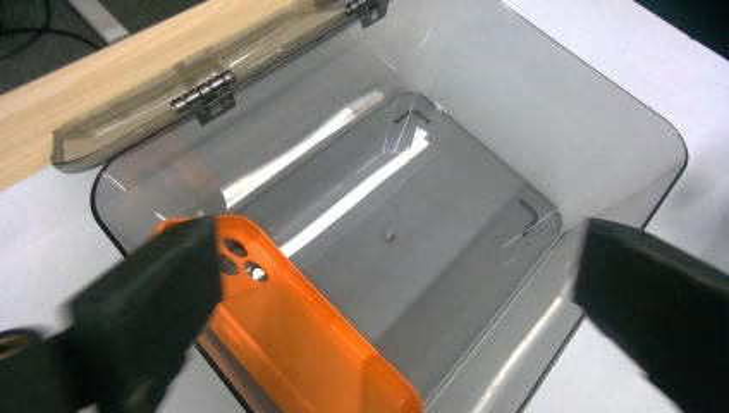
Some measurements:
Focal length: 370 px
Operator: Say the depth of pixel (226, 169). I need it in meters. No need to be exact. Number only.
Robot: 0.26
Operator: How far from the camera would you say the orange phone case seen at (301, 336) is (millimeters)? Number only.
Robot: 214
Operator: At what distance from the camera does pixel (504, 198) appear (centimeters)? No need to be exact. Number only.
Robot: 28
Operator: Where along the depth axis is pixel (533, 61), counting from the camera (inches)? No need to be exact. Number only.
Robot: 9
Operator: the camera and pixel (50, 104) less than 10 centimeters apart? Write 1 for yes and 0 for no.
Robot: 0
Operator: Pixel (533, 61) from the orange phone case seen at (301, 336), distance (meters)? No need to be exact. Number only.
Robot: 0.21
